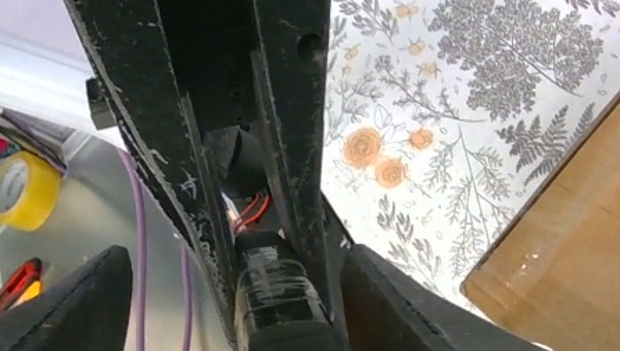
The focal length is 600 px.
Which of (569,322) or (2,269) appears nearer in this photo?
(569,322)

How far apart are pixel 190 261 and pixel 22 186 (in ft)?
1.04

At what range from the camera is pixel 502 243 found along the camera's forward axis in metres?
0.31

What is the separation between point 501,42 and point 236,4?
0.41 m

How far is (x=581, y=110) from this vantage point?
0.48m

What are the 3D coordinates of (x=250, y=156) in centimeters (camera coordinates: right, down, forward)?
(-5.7, -1.8, 55.9)

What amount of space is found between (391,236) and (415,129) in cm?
9.8

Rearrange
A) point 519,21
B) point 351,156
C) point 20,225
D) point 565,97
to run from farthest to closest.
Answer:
point 20,225, point 351,156, point 519,21, point 565,97

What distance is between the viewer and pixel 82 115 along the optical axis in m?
0.46

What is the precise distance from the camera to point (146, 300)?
64.7 cm

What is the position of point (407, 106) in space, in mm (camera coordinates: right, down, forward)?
(86, -63, 559)

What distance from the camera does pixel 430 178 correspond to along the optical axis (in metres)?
0.52

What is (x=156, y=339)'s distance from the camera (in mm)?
620

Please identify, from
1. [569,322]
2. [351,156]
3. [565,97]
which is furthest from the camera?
[351,156]

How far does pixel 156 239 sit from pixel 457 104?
35.6 centimetres

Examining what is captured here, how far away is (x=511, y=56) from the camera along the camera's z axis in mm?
523

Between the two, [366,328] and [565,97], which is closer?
[366,328]

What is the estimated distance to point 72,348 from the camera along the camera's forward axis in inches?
3.72

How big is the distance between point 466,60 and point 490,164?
0.10 metres

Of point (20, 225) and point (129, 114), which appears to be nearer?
point (129, 114)

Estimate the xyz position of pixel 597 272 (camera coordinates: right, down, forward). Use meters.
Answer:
(0.128, 0.044, 0.285)

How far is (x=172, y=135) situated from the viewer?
15.3 centimetres

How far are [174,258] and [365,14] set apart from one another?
327 millimetres
